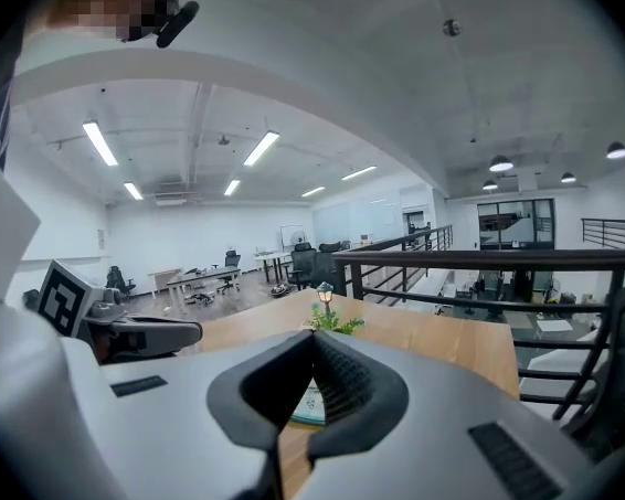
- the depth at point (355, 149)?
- 345.4 cm
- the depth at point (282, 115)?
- 227.9 cm
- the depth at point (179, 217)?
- 387.6 cm
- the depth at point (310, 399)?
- 32.4 cm
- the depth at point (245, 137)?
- 264.4 cm
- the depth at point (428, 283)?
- 245.4 cm
